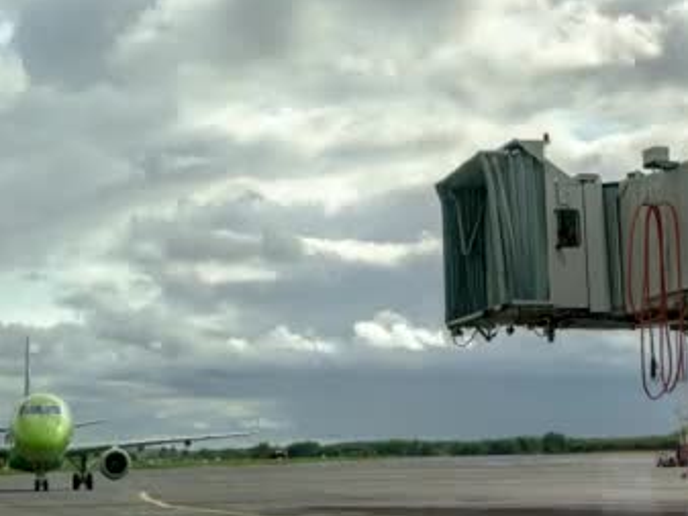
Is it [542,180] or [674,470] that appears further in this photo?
[674,470]

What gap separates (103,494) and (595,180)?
1012 inches

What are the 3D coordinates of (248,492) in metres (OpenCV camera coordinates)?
(-3.57, 8.73, 49.63)

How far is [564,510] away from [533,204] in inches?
290

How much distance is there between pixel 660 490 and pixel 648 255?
14317 mm

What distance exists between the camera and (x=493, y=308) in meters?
32.8

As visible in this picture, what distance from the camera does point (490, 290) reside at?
3286 cm

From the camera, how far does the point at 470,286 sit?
3429 centimetres

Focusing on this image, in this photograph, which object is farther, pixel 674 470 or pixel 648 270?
pixel 674 470

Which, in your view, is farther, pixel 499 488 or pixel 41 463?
pixel 41 463

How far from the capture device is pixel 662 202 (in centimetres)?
3238

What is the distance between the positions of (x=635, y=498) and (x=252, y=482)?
31.2 metres

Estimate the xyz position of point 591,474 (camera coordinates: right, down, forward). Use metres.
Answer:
(12.31, 10.78, 66.76)

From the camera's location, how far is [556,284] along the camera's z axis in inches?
1276

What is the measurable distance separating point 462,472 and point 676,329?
4624 centimetres

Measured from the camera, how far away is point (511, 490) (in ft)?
151

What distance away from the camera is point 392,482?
59.0 metres

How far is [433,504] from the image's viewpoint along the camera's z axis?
115 ft

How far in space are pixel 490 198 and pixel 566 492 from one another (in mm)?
14601

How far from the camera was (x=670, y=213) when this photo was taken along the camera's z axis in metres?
32.1

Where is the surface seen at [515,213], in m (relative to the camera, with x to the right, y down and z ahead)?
(4.20, -1.10, 32.64)

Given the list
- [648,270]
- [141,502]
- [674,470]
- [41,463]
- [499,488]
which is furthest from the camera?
[674,470]

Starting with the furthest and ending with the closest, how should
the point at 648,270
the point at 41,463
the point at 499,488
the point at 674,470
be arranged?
the point at 674,470 → the point at 41,463 → the point at 499,488 → the point at 648,270
